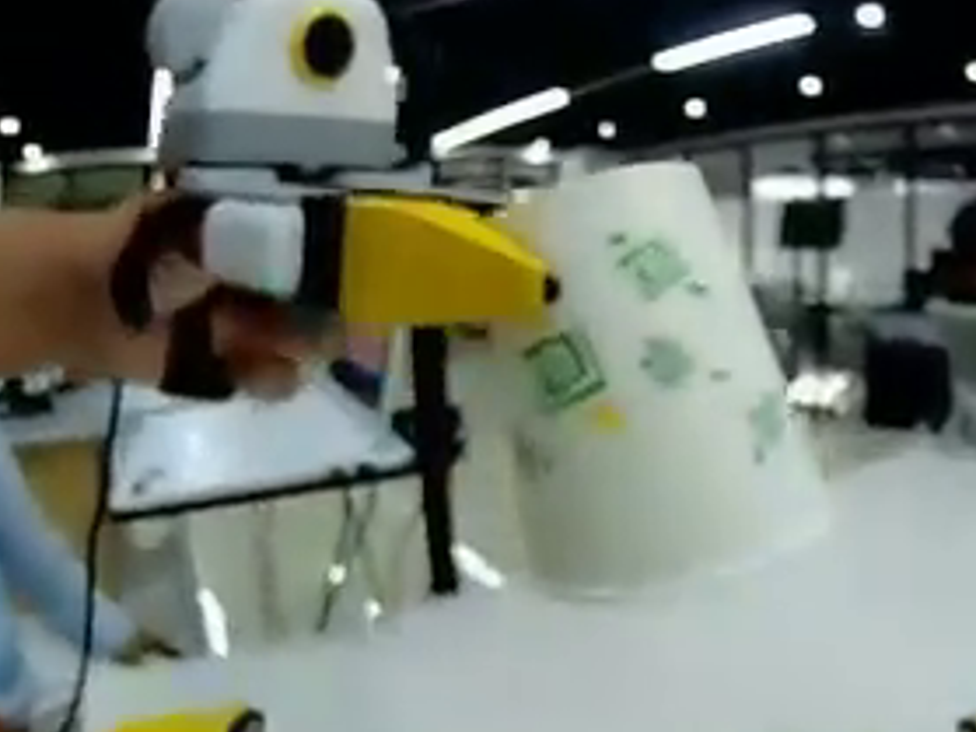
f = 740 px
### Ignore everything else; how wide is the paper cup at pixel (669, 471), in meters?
0.056 meters.

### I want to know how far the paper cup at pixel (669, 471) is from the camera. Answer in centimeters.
14.1 centimeters.

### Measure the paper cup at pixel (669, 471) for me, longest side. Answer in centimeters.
8.1 centimeters.

